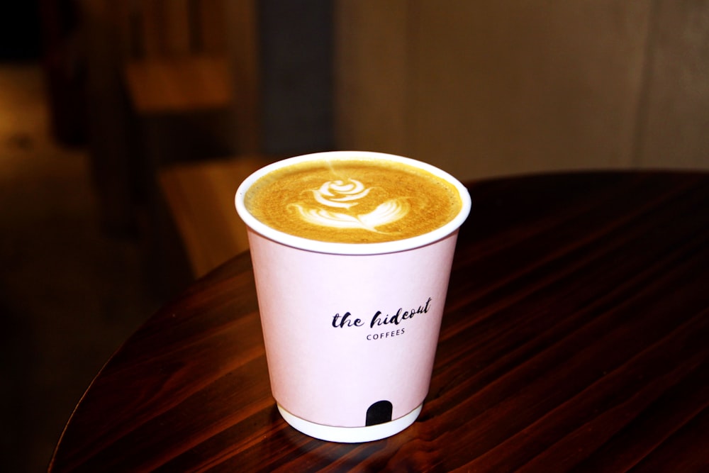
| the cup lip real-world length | 8.5 cm |
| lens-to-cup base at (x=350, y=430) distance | 47.1 cm |
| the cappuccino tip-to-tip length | 8.8 cm |
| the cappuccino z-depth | 49.2 cm |
